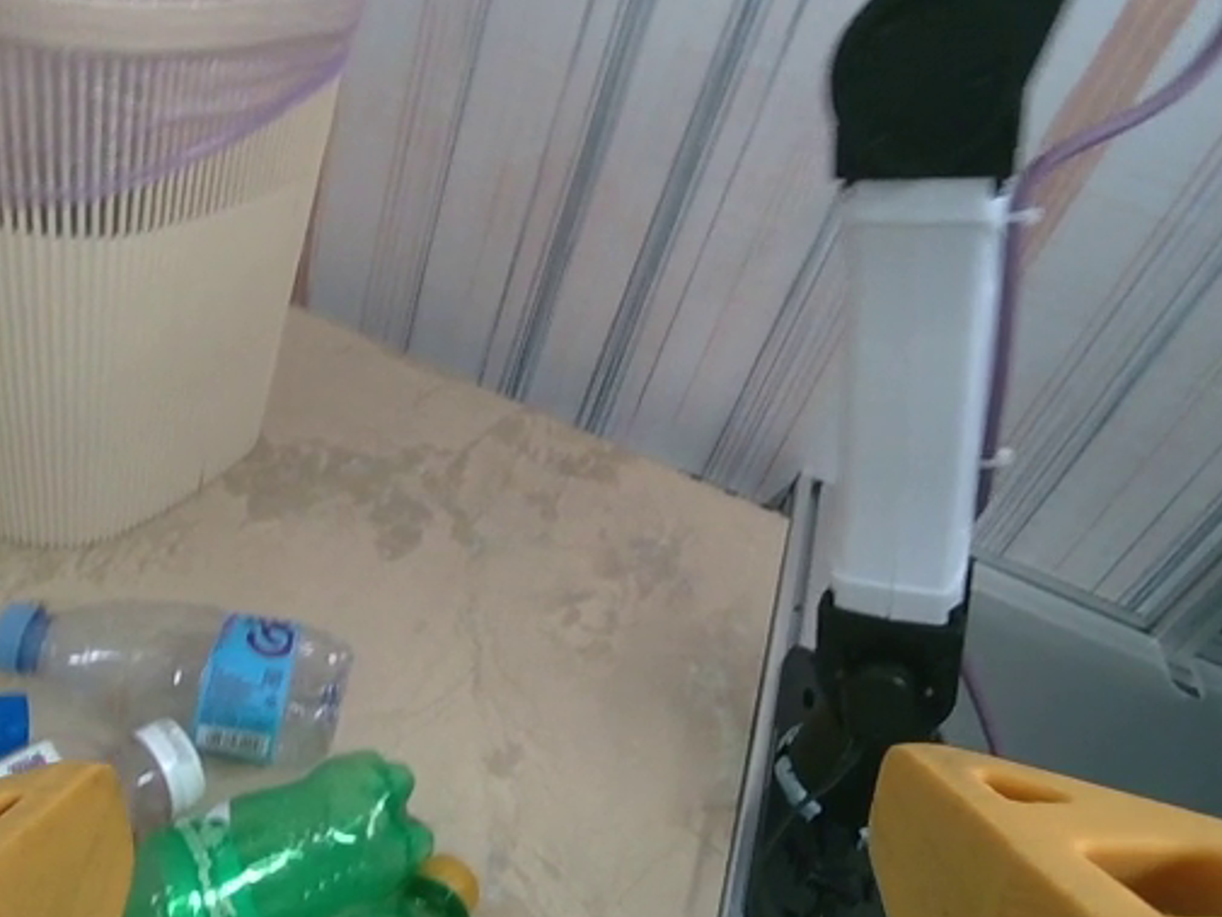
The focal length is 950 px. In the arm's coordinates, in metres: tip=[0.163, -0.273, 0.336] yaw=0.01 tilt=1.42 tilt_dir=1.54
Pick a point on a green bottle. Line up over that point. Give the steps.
Green bottle: pixel (264, 840)
Where the gripper would land: below the picture
Gap right in the picture ~ -0.025 m
Gap up in the picture ~ 0.151 m
Picture right, in the arm's axes = (cos(yaw), sin(yaw)) = (cos(0.01), sin(0.01)) = (1.000, 0.010)
Picture up, in the arm's axes = (-sin(yaw), cos(yaw)) = (-0.010, 1.000)
Move = gap right * picture right + gap up * picture up = -0.025 * (1.000, 0.010) + 0.151 * (-0.010, 1.000) = (-0.027, 0.151) m
New position = tip + move = (0.163, -0.273) + (-0.027, 0.151) = (0.136, -0.122) m
Distance to move = sqrt((-0.027)**2 + 0.151**2) = 0.153 m
Lined up already (within 0.02 m)? 0.153 >= 0.02, so no
